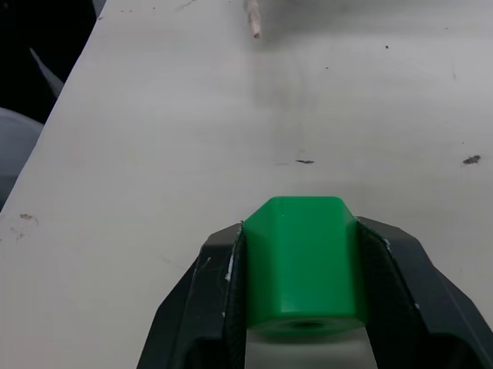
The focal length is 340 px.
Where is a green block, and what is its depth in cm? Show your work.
Pixel: (302, 266)
Opposite edges: (248, 267), (360, 263)
Size in pixels = √((360 − 248)² + (267 − 263)²) = 112 px
Actual size ≈ 2.7 cm
Distance = focal length × actual size / size in pixels = 340 × 2.7 / 112 = 8.2 cm
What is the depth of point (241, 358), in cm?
7.4
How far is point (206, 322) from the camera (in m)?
0.060
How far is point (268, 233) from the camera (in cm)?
8.0
